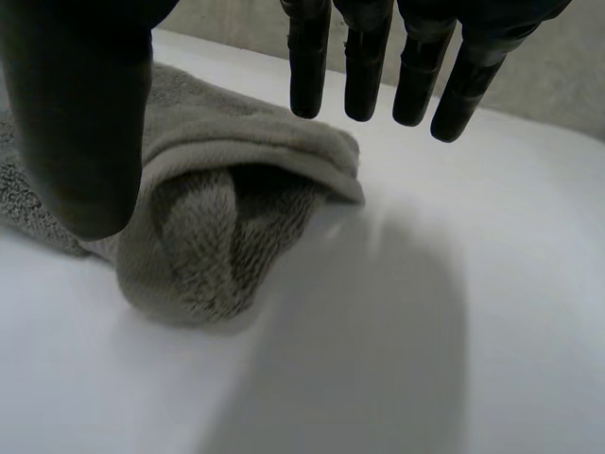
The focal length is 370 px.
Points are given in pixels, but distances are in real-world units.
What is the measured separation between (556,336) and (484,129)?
35.1 centimetres

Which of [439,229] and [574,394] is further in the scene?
[439,229]

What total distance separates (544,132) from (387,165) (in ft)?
1.112

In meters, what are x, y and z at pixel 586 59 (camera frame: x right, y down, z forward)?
(0.417, -0.239, 0.536)

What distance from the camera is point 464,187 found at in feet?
1.115

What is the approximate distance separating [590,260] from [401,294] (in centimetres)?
17.8

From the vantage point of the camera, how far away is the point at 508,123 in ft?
1.787

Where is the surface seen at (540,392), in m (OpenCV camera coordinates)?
(0.127, 0.089, 0.194)

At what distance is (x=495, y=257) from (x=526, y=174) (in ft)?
0.581

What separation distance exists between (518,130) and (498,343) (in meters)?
0.413

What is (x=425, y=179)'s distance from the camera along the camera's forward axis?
0.338 meters

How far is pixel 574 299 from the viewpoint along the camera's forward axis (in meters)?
0.252

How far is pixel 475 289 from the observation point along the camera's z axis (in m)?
0.241

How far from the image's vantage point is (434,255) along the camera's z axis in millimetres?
259

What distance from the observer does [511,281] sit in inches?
10.01

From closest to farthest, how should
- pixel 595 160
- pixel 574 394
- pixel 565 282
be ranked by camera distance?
pixel 574 394 < pixel 565 282 < pixel 595 160

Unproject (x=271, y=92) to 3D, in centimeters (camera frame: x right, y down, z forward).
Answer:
(-3.5, -16.8, 47.4)

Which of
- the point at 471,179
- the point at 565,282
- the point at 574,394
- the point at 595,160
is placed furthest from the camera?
the point at 595,160

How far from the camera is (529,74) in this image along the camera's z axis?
1.858 ft

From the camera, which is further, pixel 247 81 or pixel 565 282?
pixel 247 81

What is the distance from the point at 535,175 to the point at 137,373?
1.371 feet

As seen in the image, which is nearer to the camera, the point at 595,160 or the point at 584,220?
the point at 584,220

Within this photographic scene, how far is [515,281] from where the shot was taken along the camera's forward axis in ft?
0.836
